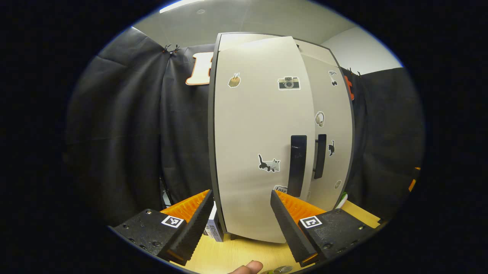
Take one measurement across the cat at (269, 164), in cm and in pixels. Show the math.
True size ≈ 5.1 cm
Edges: (259, 161), (280, 168)
Size in the image = √((280 − 259)² + (168 − 161)²) = 22 px
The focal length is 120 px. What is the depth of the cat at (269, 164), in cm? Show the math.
Depth = focal length × true size / size in the image = 120 × 5.1 / 22 = 27.8 cm
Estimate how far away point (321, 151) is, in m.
0.236
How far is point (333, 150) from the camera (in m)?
0.284
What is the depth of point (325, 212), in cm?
6.4
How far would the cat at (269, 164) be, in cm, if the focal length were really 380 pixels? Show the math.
Depth = focal length × true size / size in the image = 380 × 5.1 / 22 = 88.1 cm
